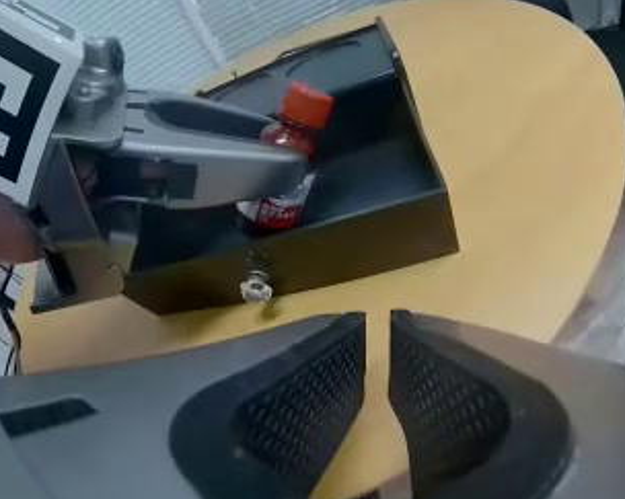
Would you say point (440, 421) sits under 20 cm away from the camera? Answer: Yes.
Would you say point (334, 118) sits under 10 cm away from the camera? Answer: No.
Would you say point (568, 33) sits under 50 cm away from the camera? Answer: Yes.
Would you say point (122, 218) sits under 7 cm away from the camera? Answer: No.
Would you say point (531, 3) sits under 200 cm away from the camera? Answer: Yes.
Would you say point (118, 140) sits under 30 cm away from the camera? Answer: Yes.
